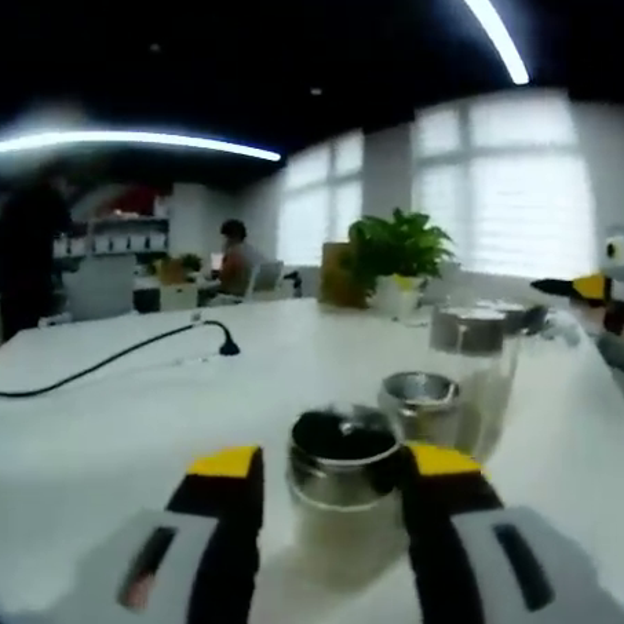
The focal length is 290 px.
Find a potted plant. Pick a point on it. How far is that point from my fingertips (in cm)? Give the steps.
Where the fingertips would meet: at (329, 432), depth ≈ 12.4 cm
Potted plant: at (396, 252), depth ≈ 91.9 cm
Forward = object depth − fingertip depth = 91.9 − 12.4 = 79.5 cm
Right of the fingertips ≈ 20.5 cm
Down from the fingertips ≈ -27.9 cm
Total distance = √(forward² + right² + down²) = √(79.5² + 20.5² + (-27.9)²) = 86.7 cm
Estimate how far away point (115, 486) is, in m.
0.134
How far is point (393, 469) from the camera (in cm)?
9.1
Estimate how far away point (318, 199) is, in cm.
357.9
